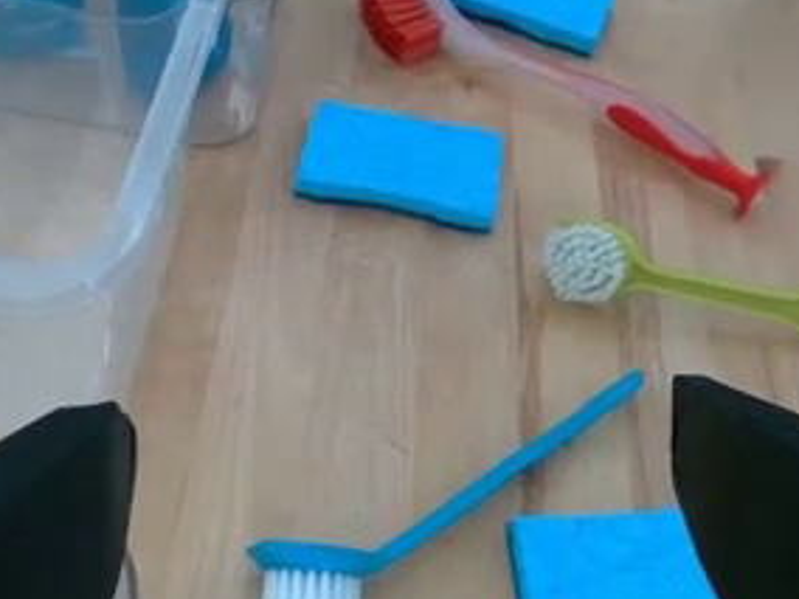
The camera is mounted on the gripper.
the sponge at (x=398, y=161) length	10.3 cm.
the red brush at (x=417, y=23) distance from viewpoint	53.3 cm.
the sponge at (x=398, y=161) camera distance	47.6 cm.
